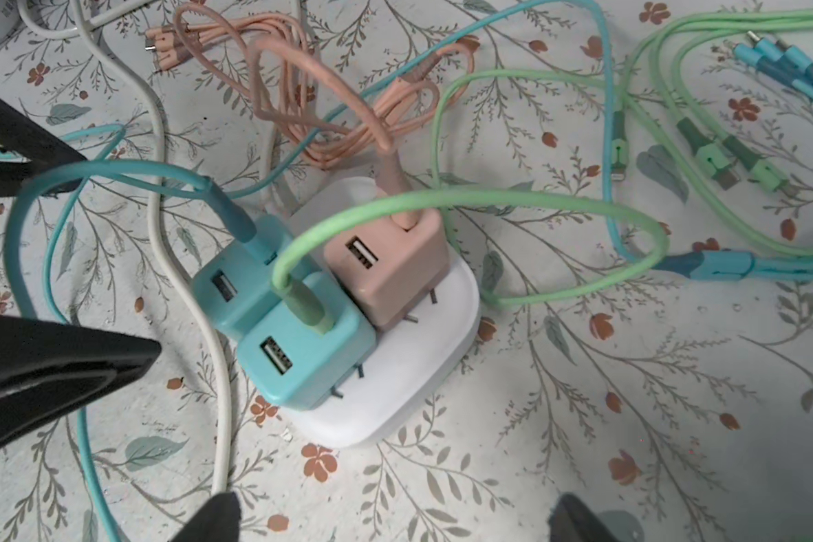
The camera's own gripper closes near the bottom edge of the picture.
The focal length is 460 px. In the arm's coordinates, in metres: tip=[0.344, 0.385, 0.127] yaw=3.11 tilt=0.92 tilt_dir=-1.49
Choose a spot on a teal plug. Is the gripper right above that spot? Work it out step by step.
Teal plug: at (296, 361)
Where the gripper would land: (428, 503)
Error right in the image ≈ -0.035 m
Error up in the image ≈ 0.041 m
Image right, in the arm's axes = (cos(yaw), sin(yaw)) = (cos(3.11), sin(3.11)) = (-1.000, 0.032)
Image up, in the arm's axes = (-sin(yaw), cos(yaw)) = (-0.032, -1.000)
Move = error right × image right + error up × image up = -0.035 × (-1.000, 0.032) + 0.041 × (-0.032, -1.000) = (0.034, -0.042) m
Goal = tip + move = (0.344, 0.385) + (0.034, -0.042) = (0.378, 0.343) m
Distance to move = √(0.034² + (-0.042)²) = 0.054 m
Lined up (within 0.02 m)? 0.054 ≥ 0.02, so no
